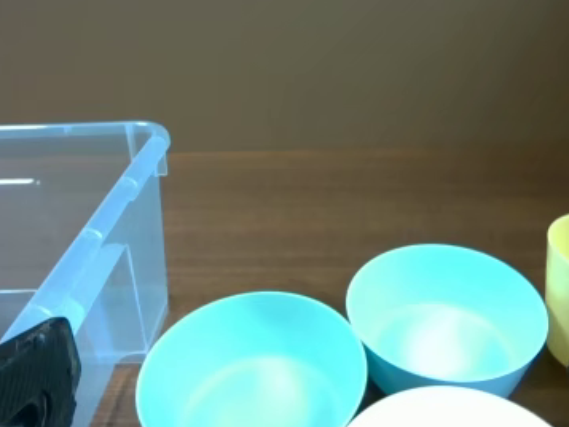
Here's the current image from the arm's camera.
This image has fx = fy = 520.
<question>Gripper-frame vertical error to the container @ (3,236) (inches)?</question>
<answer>5.3 inches down</answer>
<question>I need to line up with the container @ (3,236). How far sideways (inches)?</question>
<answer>9.5 inches left</answer>
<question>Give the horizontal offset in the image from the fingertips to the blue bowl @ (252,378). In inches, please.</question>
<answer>2.1 inches left</answer>
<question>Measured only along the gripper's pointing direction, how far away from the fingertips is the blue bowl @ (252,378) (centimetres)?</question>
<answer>16.0 centimetres</answer>
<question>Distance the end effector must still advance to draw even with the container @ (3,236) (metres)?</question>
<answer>0.238 metres</answer>
